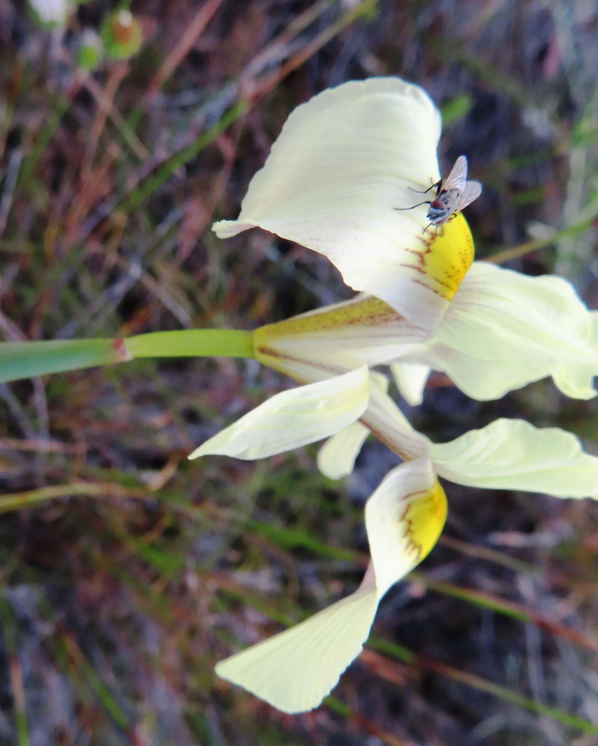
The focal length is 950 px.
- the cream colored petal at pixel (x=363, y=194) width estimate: 2.2 centimeters
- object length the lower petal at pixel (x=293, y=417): 1.8 centimeters
